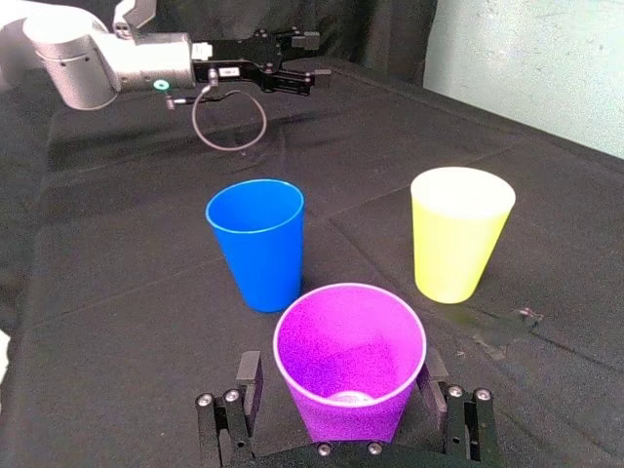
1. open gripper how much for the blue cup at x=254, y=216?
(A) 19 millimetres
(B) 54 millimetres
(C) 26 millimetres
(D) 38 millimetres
B
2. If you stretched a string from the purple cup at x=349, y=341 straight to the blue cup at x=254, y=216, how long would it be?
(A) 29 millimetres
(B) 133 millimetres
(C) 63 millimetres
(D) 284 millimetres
B
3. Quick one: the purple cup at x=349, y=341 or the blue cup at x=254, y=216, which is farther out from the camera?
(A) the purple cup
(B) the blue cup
B
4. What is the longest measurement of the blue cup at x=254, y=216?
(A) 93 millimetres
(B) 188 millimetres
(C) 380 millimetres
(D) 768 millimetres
A
